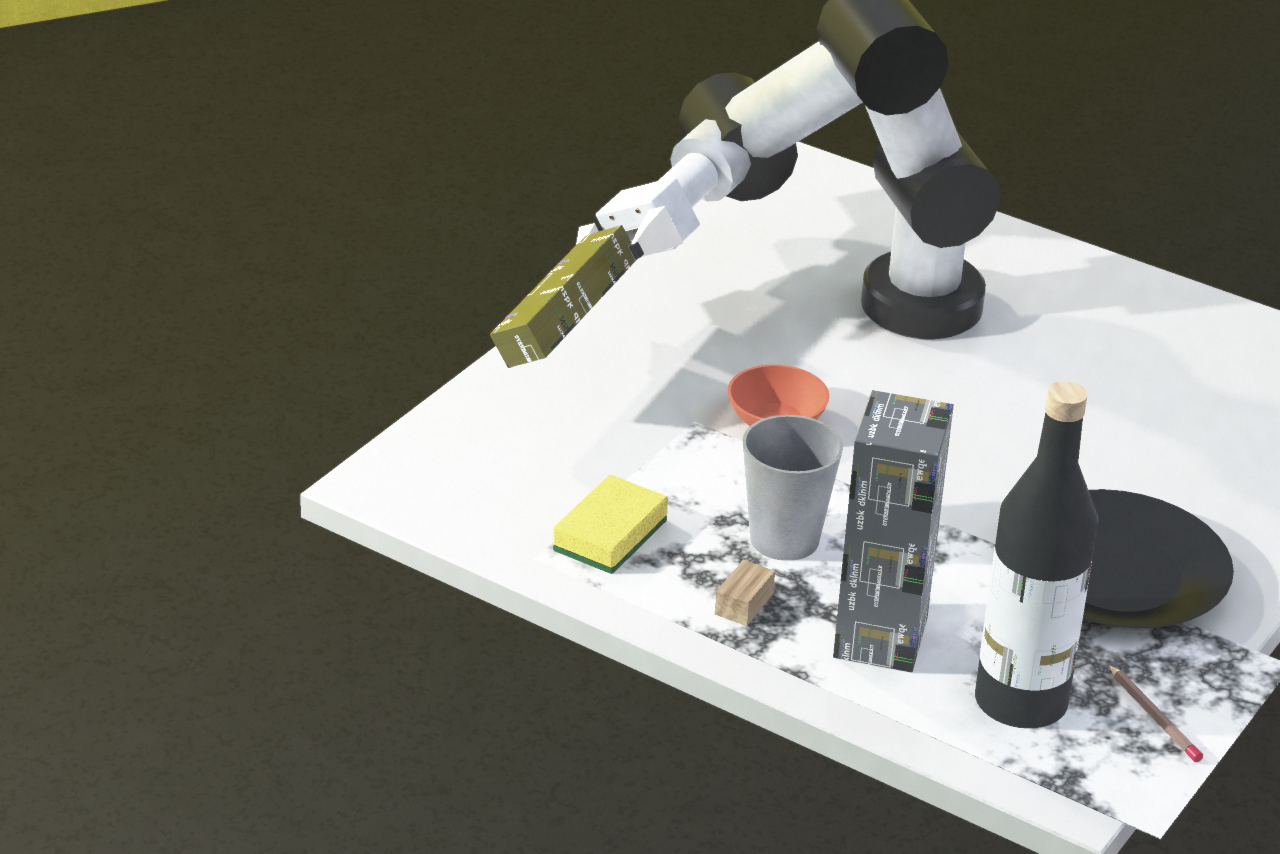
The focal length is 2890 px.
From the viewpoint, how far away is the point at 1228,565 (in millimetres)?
2469

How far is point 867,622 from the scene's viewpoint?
234.8 cm

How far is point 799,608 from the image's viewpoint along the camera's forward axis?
243.0cm

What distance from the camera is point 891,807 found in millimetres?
3532

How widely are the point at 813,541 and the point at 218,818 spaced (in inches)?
48.94

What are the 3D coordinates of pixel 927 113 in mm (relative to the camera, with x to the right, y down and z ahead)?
(264, -288, 2652)

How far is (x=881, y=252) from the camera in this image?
2905 mm

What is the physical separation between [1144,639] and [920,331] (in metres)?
0.470

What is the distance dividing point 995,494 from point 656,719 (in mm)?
1155

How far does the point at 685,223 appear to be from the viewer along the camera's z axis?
2710mm

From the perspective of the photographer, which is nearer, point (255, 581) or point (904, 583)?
point (904, 583)

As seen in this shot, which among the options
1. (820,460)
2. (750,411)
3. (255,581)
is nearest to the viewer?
(820,460)

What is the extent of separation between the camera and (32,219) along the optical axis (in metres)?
4.573

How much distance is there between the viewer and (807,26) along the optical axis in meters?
5.219

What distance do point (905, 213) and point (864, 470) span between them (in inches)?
19.98

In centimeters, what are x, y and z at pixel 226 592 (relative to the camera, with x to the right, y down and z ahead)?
(-54.7, 21.9, 382.3)

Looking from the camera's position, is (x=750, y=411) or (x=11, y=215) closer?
(x=750, y=411)
